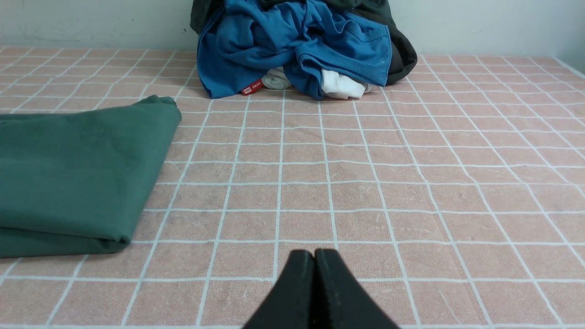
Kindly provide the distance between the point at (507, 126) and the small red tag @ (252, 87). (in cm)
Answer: About 34.1 centimetres.
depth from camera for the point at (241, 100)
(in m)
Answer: It's roughly 0.569 metres from the lens.
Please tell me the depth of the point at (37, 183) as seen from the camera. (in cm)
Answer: Depth: 34.1 centimetres.
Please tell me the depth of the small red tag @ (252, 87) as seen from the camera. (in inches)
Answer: The small red tag @ (252, 87) sits about 23.2 inches away.
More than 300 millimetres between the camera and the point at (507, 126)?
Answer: Yes
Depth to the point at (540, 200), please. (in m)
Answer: 0.398 metres, roughly.
